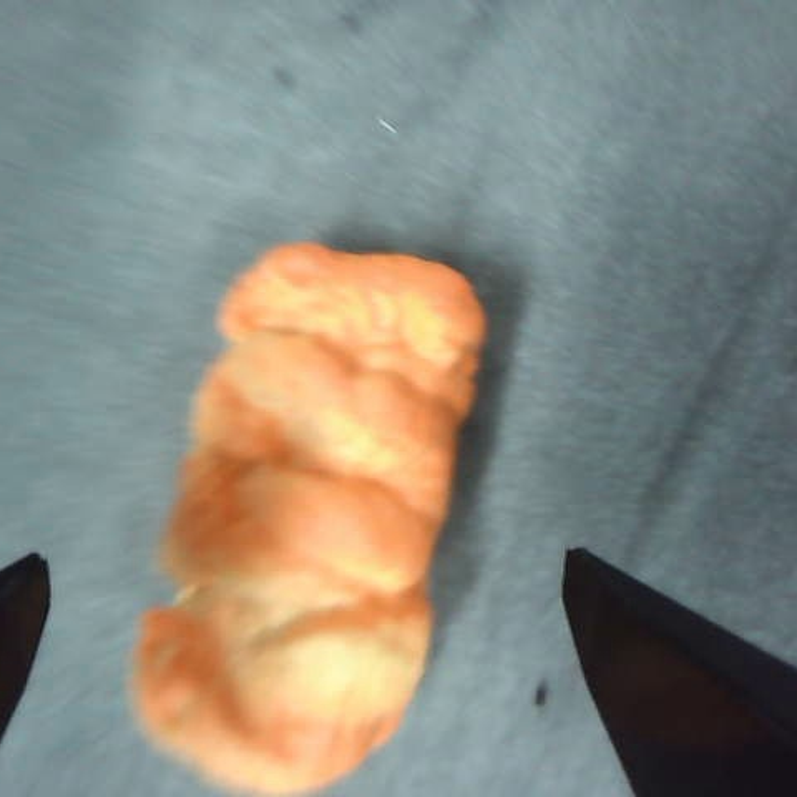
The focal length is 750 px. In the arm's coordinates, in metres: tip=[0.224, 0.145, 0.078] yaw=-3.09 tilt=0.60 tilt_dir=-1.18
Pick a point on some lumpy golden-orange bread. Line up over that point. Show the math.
Lumpy golden-orange bread: pixel (283, 663)
Going straight down, the gripper lands at: (331, 572)
Gap right in the image ≈ -0.009 m
Gap up in the image ≈ -0.017 m
Image right, in the arm's axes = (cos(yaw), sin(yaw)) = (cos(-3.09), sin(-3.09)) = (-0.999, -0.052)
Image up, in the arm's axes = (-sin(yaw), cos(yaw)) = (0.052, -0.999)
Move = gap right × image right + gap up × image up = -0.009 × (-0.999, -0.052) + (-0.017) × (0.052, -0.999) = (0.008, 0.017) m
Target = tip + move = (0.224, 0.145) + (0.008, 0.017) = (0.232, 0.162) m
Distance to move = √(0.008² + 0.017²) = 0.019 m
Lined up already (within 0.02 m)? 0.019 < 0.02, so yes
